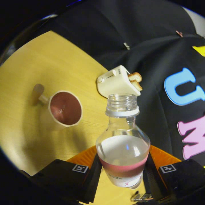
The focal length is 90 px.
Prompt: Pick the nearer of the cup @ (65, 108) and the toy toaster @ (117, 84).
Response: Going with the cup.

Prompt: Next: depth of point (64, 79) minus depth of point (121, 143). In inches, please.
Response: 10.2 inches behind.

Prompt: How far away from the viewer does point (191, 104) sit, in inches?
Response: 16.3 inches from the camera.

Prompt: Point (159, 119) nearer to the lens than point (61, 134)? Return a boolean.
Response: False

